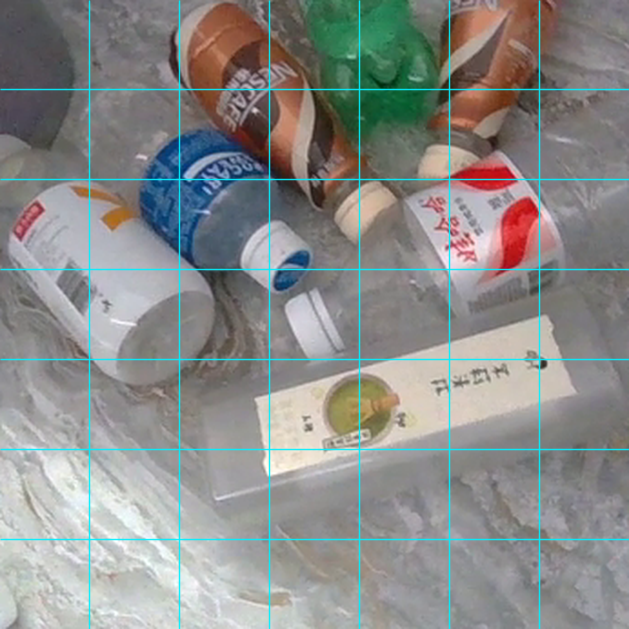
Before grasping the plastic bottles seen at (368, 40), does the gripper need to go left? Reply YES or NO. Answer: NO
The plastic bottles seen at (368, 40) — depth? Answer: 369 millimetres
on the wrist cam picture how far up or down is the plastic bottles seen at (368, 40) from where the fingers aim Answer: up: 14 millimetres
